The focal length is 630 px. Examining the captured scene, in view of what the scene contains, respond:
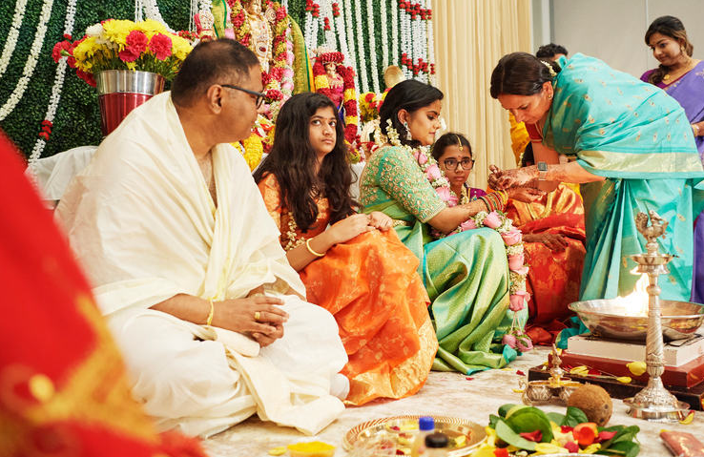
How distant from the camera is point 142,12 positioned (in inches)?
151

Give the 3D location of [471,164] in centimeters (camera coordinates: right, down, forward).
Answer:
(80, -43, 426)

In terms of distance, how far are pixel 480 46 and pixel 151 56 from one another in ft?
14.4

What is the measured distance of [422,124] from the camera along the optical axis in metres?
3.53

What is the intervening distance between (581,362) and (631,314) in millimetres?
273

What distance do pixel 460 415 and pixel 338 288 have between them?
0.75m

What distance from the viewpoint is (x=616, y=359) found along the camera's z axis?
2460 mm

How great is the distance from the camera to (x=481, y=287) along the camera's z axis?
324 centimetres

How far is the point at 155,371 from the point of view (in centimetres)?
192

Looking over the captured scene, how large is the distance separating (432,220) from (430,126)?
1.93 feet

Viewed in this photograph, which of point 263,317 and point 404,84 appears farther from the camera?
point 404,84

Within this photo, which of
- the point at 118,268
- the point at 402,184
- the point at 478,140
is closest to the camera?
the point at 118,268

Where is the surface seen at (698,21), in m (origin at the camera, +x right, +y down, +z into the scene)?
(3.55, -2.12, 6.49)

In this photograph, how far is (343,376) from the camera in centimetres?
255

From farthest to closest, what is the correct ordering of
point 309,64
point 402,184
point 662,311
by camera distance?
point 309,64, point 402,184, point 662,311

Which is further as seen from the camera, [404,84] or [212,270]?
[404,84]

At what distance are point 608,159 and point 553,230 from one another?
77cm

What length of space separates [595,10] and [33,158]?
633 cm

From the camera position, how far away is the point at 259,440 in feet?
6.71

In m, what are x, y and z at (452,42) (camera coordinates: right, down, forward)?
(0.99, -1.84, 6.24)

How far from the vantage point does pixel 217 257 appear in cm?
223

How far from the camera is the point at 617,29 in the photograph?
7.07 metres

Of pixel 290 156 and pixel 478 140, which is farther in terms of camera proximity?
pixel 478 140
